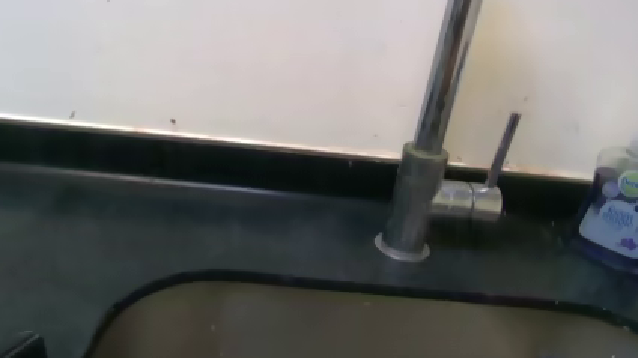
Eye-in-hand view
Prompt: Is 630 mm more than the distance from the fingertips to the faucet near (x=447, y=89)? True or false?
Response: true

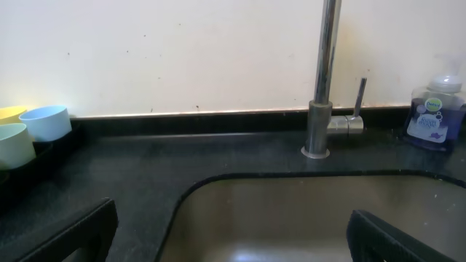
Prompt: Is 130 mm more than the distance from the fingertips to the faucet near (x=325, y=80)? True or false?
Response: false

